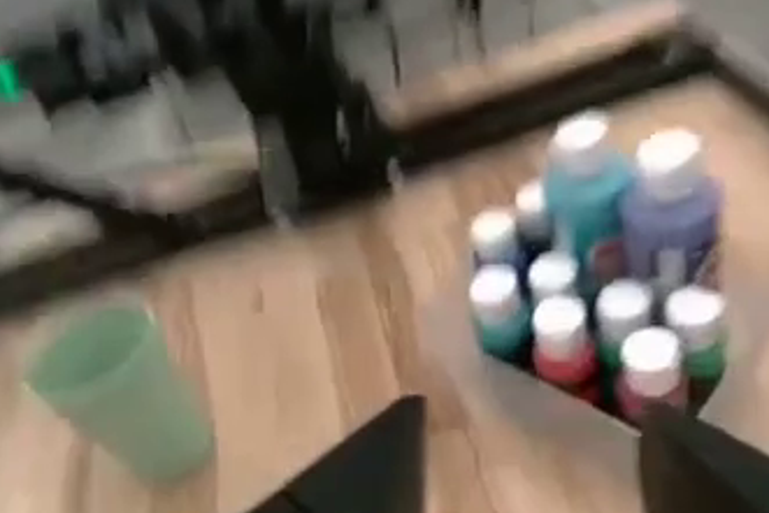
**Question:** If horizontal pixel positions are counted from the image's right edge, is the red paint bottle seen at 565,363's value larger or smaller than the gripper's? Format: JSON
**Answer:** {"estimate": "smaller"}

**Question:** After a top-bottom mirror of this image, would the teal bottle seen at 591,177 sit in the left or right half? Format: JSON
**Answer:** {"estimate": "right"}

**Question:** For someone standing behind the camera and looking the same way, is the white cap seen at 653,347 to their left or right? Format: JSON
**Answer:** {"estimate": "right"}

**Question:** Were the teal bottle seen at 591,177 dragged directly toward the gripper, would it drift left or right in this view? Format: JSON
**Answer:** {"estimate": "left"}

